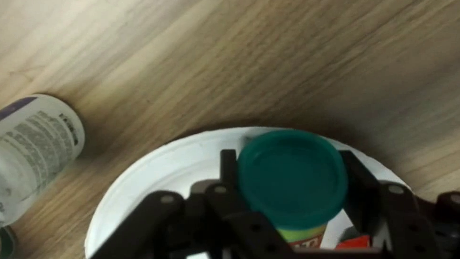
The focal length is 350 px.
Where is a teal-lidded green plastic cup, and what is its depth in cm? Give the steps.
Pixel: (292, 171)
Endpoints: (252, 139), (334, 216)
Size in the image = sqrt((334 - 252)^2 + (216 - 139)^2) = 112 px
Real size: about 4.8 cm
Distance from the camera = focal length * real size / size in the image = 350 * 4.8 / 112 = 15.0 cm
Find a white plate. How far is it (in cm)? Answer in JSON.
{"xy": [183, 163], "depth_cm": 19.0}
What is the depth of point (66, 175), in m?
0.225
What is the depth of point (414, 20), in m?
0.164
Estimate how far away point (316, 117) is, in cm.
19.0
